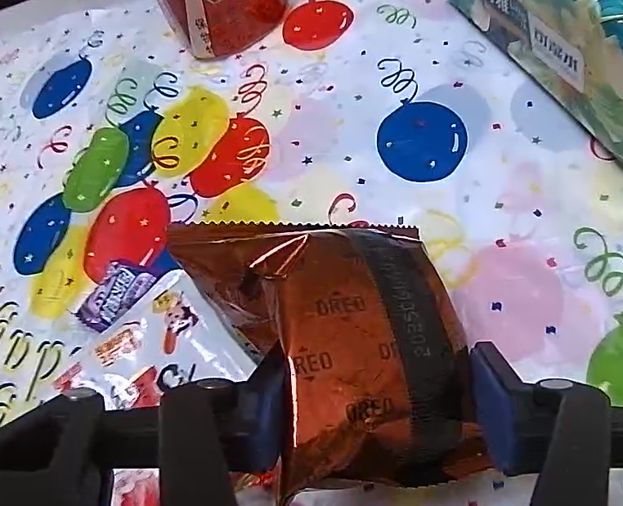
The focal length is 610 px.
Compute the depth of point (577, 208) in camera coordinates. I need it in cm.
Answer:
approx. 21.4cm
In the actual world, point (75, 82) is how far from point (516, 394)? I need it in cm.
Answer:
approx. 34.9cm
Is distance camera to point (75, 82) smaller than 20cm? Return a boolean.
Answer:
false
